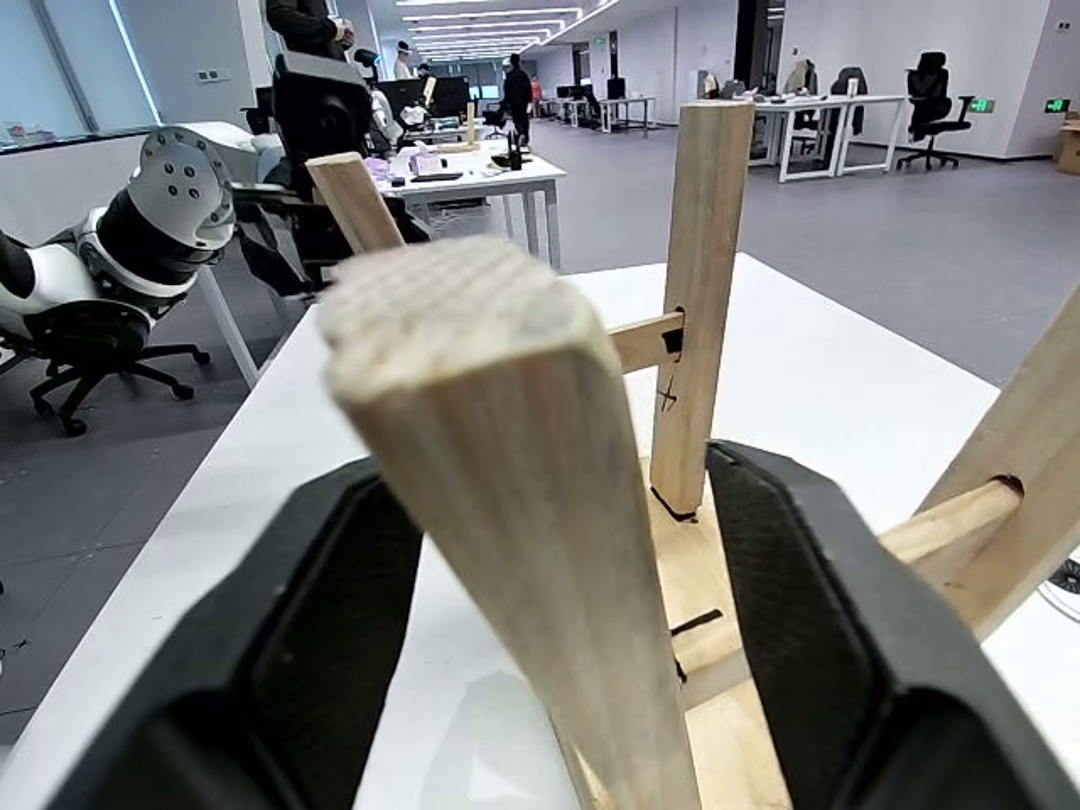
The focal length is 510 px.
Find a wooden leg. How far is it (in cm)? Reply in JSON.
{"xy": [714, 127], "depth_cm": 18.3}
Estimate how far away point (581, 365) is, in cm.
5.8
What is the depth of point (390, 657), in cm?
8.1
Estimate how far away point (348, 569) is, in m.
0.067
